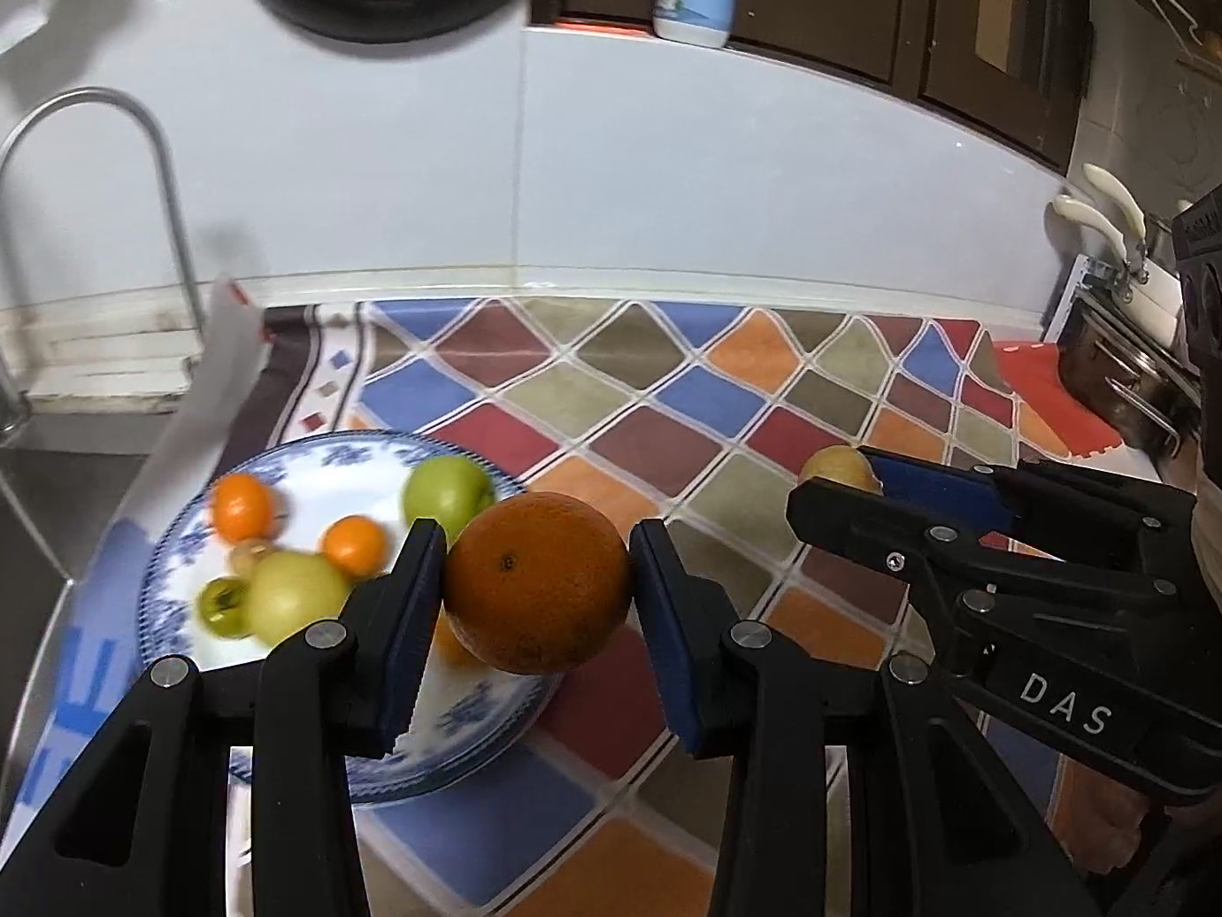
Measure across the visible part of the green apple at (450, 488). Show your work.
Actual size ≈ 3.9 cm
Edge pixels: (419, 519), (477, 463)
Size in the image = √((477 − 419)² + (519 − 463)²) = 81 px
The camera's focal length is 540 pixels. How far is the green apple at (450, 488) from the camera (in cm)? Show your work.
Depth = focal length × actual size ÷ size in the image = 540 × 3.9 ÷ 81 = 26.0 cm
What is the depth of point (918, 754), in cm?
4.6
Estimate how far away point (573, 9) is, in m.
0.360
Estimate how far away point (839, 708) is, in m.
0.062
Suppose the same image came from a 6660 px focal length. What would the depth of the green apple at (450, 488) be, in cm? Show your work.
Depth = focal length × actual size ÷ size in the image = 6660 × 3.9 ÷ 81 = 320.7 cm
